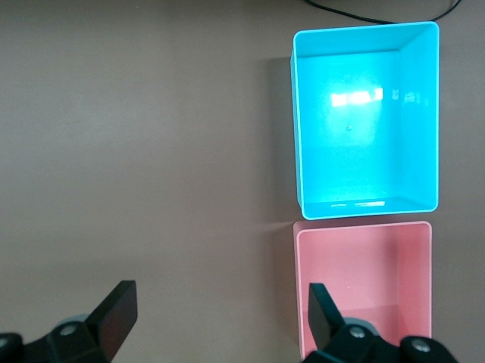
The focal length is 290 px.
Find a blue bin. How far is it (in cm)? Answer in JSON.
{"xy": [297, 121], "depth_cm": 51.5}
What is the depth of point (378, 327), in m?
0.64
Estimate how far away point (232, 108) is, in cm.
59.6
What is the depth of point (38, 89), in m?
0.59
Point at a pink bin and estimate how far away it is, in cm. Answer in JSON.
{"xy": [357, 302], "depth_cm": 63.1}
